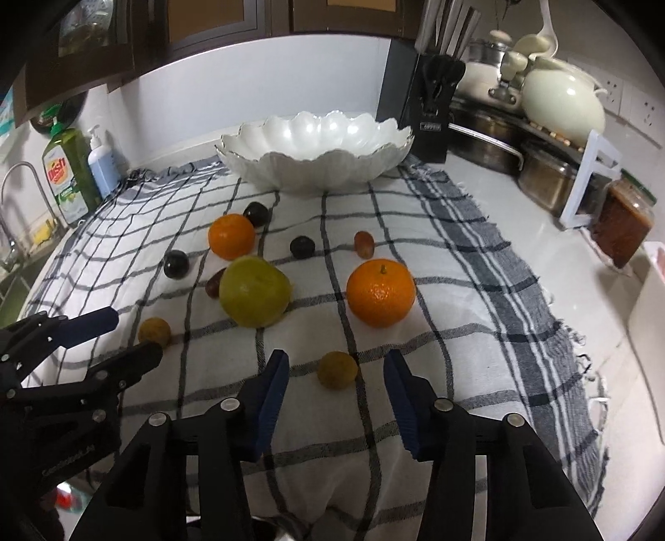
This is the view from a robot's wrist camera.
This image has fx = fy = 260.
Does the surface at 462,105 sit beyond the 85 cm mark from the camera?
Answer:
No.
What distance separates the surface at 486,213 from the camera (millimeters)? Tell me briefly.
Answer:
The surface at 486,213 appears at a camera distance of 284 mm.
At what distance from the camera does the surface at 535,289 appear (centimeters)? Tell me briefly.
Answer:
Seen from the camera, the surface at 535,289 lies at a depth of 18.6 cm.
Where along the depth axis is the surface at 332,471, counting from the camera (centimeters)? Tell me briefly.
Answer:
The z-distance from the camera to the surface at 332,471 is 11.0 cm.
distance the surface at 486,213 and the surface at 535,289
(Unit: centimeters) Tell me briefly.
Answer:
The surface at 486,213 and the surface at 535,289 sit about 13.8 cm from each other.
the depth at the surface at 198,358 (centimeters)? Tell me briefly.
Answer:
From the lens, the surface at 198,358 is about 15.7 cm away.
